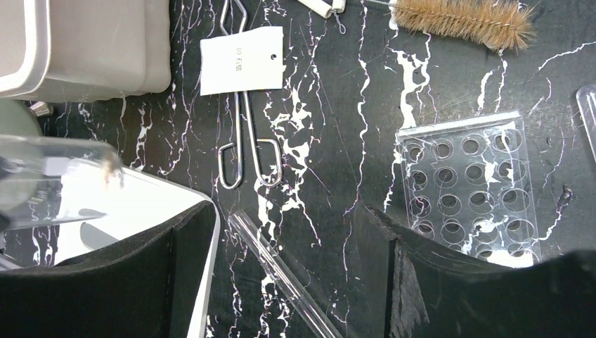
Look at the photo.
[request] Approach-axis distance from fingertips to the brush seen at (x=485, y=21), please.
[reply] 125mm.
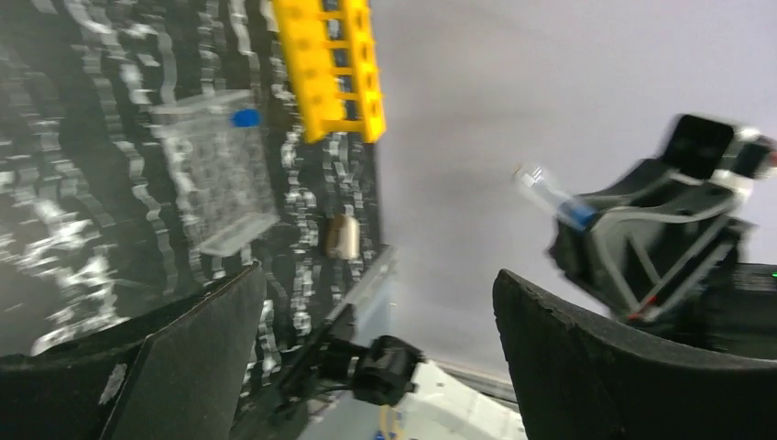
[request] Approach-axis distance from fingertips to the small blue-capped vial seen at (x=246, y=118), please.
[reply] 158mm.
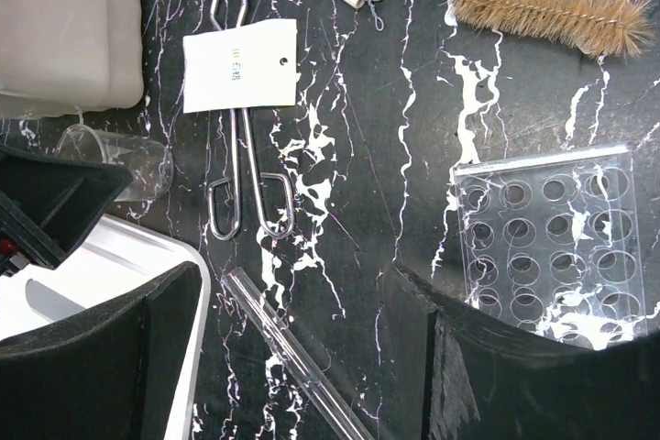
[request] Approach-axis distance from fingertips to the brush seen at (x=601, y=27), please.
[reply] 107mm.
